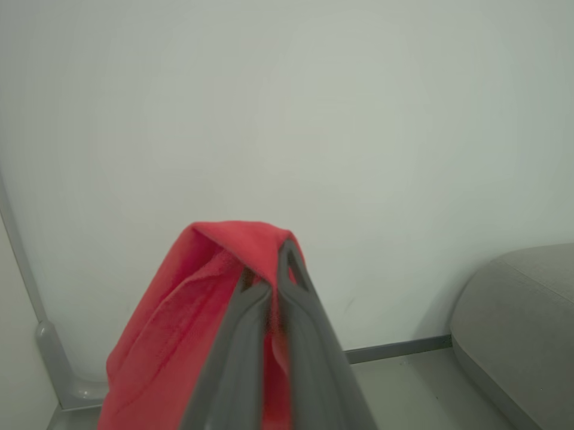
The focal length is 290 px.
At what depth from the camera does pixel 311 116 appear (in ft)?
1.59

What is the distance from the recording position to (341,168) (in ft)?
1.76

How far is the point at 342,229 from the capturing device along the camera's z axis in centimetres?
58.8

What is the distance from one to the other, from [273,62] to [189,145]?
0.18 metres

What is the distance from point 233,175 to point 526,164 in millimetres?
613

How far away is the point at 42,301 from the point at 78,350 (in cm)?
12.6

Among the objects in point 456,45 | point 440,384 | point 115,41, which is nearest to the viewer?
point 115,41

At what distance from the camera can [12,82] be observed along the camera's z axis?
37.4 cm

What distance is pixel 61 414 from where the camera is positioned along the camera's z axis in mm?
524

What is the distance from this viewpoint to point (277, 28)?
42.3 centimetres

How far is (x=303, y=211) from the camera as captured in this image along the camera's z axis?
0.55m

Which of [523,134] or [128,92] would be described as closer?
[128,92]

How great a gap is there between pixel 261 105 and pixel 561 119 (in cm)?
62.2

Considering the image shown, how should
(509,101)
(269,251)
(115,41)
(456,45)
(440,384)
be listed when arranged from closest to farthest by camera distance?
1. (269,251)
2. (115,41)
3. (456,45)
4. (509,101)
5. (440,384)

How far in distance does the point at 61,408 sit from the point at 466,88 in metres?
0.95

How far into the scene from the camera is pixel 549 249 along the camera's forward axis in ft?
2.04

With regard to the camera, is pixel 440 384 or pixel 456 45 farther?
pixel 440 384

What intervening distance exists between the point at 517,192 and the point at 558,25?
32.8 cm

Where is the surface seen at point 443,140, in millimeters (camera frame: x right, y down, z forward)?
(297, -141, 555)

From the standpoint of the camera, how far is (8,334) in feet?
1.34

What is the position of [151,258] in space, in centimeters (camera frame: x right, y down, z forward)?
(-24.2, 7.8, 52.1)

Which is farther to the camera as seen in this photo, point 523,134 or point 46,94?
point 523,134

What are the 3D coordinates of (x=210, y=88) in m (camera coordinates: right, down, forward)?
(-0.115, -0.193, 0.436)
